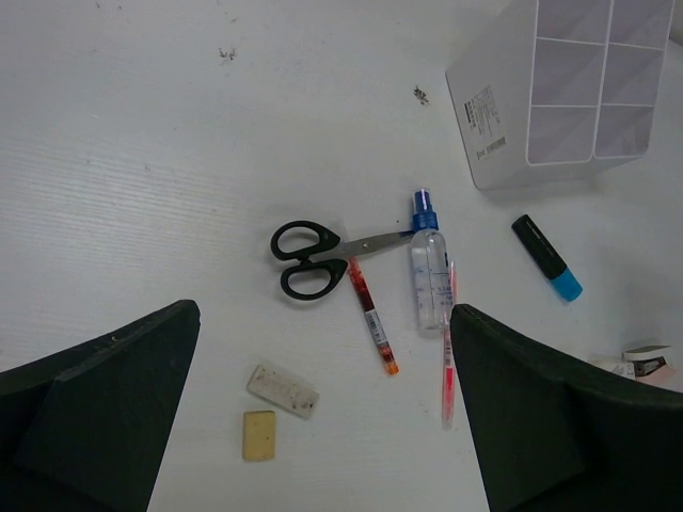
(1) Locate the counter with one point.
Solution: (x=128, y=161)
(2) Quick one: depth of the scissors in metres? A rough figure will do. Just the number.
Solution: 0.34
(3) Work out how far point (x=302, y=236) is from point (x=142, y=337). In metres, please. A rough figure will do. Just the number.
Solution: 0.25
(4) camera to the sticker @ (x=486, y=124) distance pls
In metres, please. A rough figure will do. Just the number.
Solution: 0.41
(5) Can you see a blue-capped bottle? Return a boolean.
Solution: True
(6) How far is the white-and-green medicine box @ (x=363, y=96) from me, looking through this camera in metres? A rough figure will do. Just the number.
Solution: Not in view
